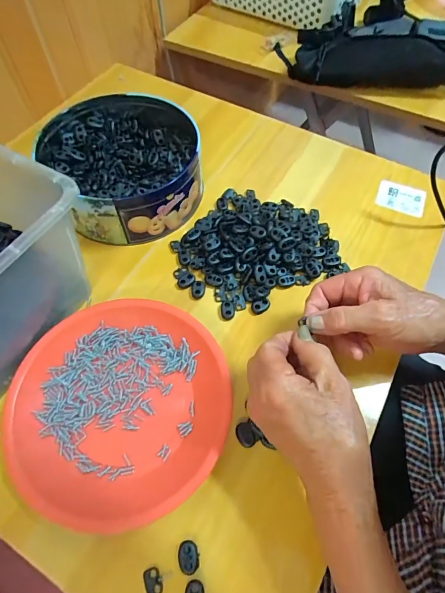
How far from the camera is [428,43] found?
53.1cm

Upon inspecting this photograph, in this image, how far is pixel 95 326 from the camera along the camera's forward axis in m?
0.36

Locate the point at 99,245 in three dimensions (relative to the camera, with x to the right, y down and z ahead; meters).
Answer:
(-0.148, -0.062, 0.426)

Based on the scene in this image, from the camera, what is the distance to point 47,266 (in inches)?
13.32

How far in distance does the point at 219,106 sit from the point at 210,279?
1.162ft

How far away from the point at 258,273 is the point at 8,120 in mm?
451

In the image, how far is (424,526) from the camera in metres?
0.30

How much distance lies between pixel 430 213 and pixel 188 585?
475 mm

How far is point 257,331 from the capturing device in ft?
1.23

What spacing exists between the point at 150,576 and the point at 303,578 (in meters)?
0.12

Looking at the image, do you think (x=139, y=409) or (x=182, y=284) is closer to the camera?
(x=139, y=409)

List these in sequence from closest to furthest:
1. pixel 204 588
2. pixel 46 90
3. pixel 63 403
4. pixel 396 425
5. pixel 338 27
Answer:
pixel 204 588
pixel 63 403
pixel 396 425
pixel 46 90
pixel 338 27

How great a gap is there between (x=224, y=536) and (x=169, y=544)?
4.4 cm

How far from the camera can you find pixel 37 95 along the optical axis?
0.52 metres

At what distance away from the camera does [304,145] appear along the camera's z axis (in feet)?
1.73

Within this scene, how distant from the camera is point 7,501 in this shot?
0.30 meters

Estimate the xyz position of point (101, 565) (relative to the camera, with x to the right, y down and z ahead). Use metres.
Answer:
(-0.093, 0.207, 0.272)

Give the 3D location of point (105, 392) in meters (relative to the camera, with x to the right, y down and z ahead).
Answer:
(-0.111, 0.091, 0.336)

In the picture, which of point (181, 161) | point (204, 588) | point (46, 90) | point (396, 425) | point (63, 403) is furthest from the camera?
point (46, 90)

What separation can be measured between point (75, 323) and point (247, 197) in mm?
261

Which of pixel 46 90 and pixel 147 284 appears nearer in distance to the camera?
pixel 147 284

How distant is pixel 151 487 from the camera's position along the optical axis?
28.9 centimetres

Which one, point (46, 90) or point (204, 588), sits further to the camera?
point (46, 90)
